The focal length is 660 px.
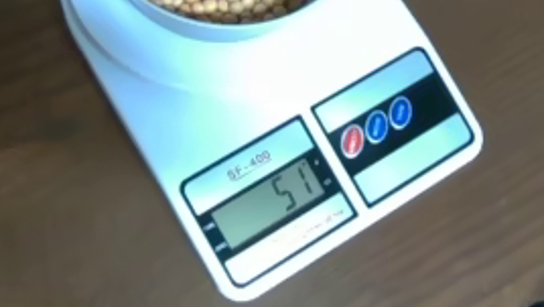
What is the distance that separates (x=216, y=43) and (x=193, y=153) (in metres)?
0.05

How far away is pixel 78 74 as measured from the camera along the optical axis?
1.058 ft

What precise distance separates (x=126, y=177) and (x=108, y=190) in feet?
0.03

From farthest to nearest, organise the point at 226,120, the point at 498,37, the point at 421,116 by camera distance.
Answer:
the point at 498,37 > the point at 421,116 > the point at 226,120

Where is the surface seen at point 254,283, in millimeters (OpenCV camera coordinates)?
(-9, 58, 300)

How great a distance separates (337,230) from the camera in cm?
31.2

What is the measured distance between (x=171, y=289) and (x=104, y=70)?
0.352 feet

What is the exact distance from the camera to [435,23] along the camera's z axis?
36.1cm

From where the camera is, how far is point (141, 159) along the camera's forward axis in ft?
1.04

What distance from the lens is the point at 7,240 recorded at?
0.30 meters

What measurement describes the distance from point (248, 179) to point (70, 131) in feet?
0.30

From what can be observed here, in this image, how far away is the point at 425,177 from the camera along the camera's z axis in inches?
12.79

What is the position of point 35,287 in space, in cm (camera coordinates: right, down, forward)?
(-10.9, 6.1, 29.7)

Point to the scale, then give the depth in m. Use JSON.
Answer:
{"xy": [270, 106], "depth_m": 0.312}

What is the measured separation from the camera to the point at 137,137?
29.9 centimetres

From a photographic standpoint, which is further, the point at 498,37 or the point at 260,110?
the point at 498,37

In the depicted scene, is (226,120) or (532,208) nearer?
(226,120)

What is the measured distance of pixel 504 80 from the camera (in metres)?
0.36
